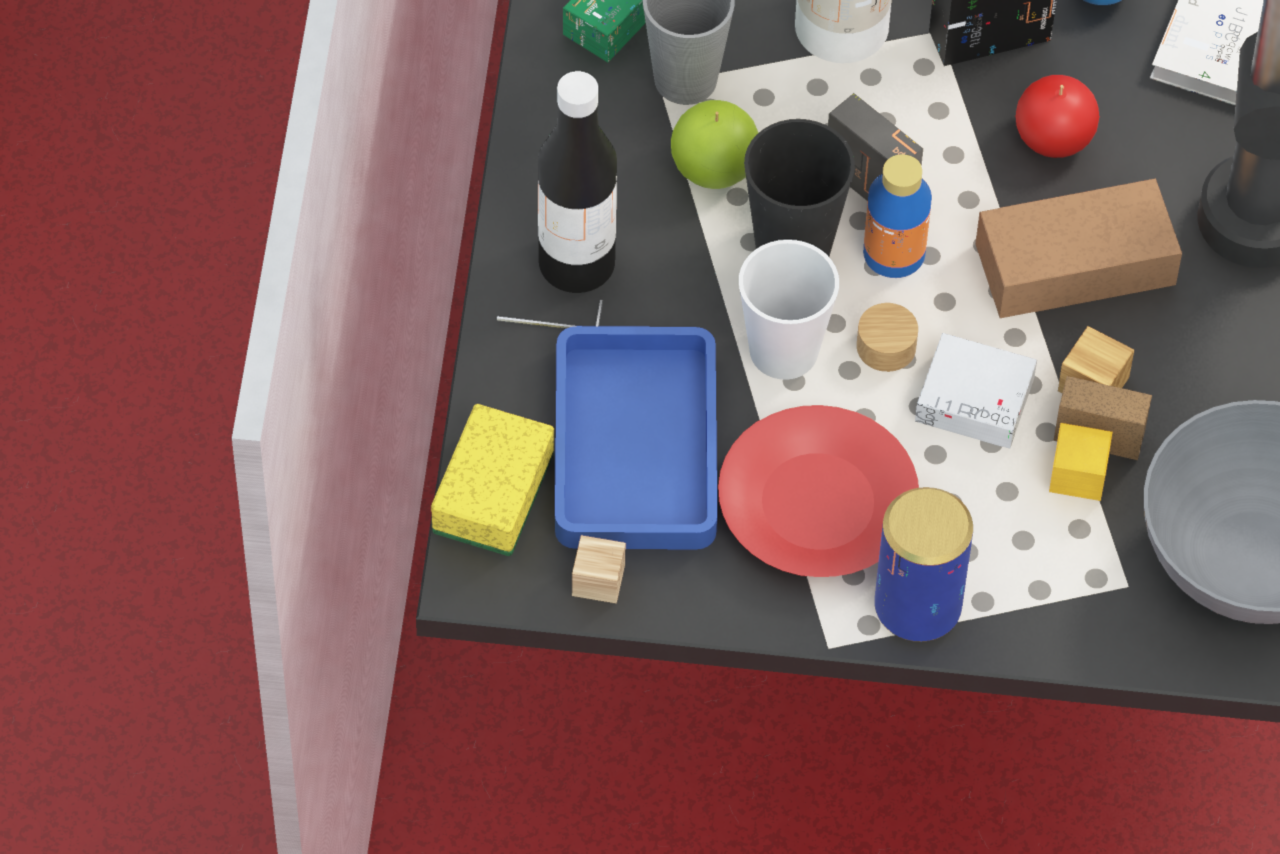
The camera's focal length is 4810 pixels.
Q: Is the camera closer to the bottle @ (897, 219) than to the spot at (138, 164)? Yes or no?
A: yes
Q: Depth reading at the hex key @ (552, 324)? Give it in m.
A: 3.73 m
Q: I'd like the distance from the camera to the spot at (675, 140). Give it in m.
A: 3.77 m
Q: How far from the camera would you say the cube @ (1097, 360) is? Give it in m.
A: 3.68 m
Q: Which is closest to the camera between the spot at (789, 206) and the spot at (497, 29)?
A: the spot at (789, 206)
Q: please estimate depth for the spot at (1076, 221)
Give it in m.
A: 3.74 m
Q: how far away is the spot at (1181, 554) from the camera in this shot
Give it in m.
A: 3.62 m
